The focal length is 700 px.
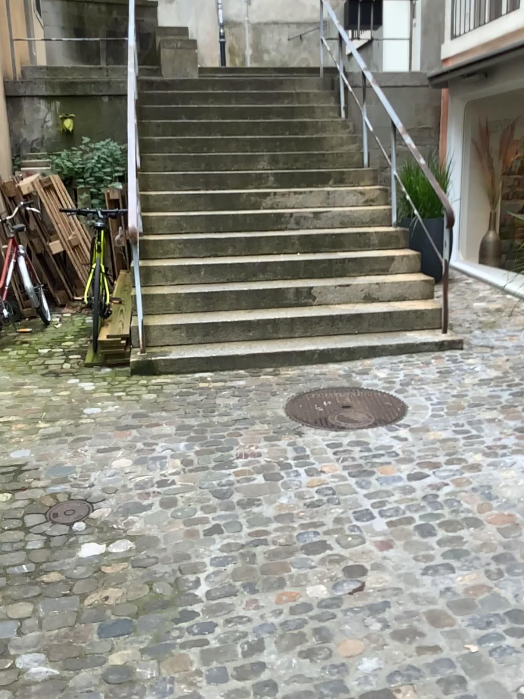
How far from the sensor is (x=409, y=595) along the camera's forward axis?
2.35m

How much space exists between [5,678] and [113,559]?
627mm

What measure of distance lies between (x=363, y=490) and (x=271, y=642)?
104 cm

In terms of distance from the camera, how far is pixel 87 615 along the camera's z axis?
7.68 feet

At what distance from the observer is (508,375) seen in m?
4.39

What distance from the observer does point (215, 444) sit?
142 inches

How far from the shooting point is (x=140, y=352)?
4.88 metres

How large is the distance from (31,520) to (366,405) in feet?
6.34

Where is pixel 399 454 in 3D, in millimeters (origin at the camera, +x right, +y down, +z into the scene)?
(677, 517, 3409)

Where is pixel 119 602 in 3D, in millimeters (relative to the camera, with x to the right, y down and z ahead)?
(-486, 869, 2402)

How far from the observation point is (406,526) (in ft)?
9.10

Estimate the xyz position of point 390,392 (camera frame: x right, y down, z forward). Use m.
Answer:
(0.78, 0.26, 4.24)

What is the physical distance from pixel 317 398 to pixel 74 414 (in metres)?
1.41

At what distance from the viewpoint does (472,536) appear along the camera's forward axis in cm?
267

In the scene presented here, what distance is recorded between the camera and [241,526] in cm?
284

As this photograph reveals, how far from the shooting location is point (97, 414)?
4006mm
